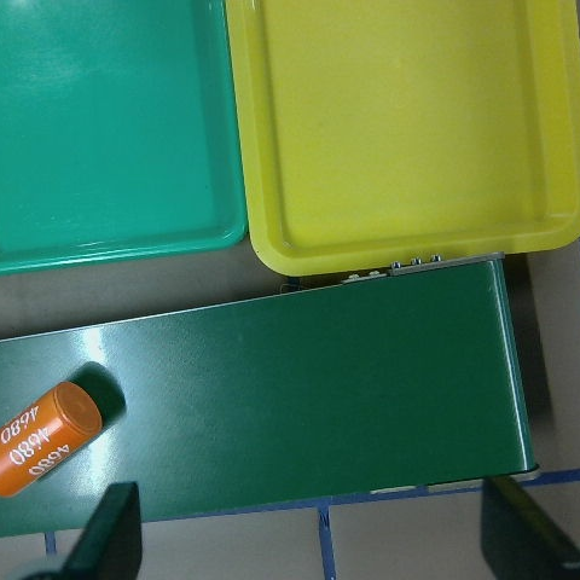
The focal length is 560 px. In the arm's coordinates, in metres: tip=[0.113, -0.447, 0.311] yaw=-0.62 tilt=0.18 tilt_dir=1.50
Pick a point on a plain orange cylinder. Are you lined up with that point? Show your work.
Plain orange cylinder: at (63, 419)
Spot straight below the gripper: (318, 384)
Gap right in the picture ~ -0.179 m
Gap up in the picture ~ -0.019 m
Picture right, in the arm's axes = (cos(yaw), sin(yaw)) = (cos(-0.62), sin(-0.62)) = (0.814, -0.581)
Picture up, in the arm's axes = (-sin(yaw), cos(yaw)) = (0.581, 0.814)
Move = gap right * picture right + gap up * picture up = -0.179 * (0.814, -0.581) + (-0.019) * (0.581, 0.814) = (-0.157, 0.089) m
New position = tip + move = (0.113, -0.447) + (-0.157, 0.089) = (-0.044, -0.358) m
Length of the move = sqrt((-0.157)**2 + 0.089**2) = 0.180 m
Lined up (within 0.02 m)? 0.180 >= 0.02, so no
